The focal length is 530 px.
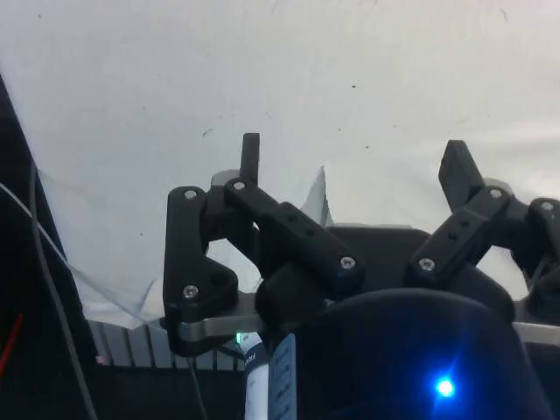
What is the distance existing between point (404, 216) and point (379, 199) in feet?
0.169

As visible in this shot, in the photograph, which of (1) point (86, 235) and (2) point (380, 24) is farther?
(1) point (86, 235)

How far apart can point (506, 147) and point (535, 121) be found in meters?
0.046

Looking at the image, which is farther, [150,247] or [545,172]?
[150,247]

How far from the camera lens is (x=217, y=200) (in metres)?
0.177

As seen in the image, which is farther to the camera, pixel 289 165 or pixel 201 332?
pixel 289 165

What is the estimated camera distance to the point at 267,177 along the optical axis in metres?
0.704

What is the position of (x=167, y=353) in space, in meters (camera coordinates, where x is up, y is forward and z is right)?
(-0.259, 1.029, -0.220)

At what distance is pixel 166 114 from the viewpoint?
2.087 ft

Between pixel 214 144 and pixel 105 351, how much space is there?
563 mm

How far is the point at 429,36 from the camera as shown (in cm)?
56.0

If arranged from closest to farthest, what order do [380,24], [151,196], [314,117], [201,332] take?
[201,332] < [380,24] < [314,117] < [151,196]

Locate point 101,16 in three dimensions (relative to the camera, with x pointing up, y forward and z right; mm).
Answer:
(209, 551, -185)

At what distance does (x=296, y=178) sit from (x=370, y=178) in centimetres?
9.8

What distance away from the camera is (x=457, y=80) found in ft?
1.957

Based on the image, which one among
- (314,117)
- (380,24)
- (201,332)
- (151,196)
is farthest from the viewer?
(151,196)

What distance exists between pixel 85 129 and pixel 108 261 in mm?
255

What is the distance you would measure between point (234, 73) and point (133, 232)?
31.2 centimetres

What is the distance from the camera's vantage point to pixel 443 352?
0.107 m

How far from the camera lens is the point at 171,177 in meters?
0.708

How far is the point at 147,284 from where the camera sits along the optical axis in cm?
88.0

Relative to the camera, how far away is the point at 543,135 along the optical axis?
64.7 cm

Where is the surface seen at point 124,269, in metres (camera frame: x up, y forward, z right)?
(-0.080, 0.852, -0.250)
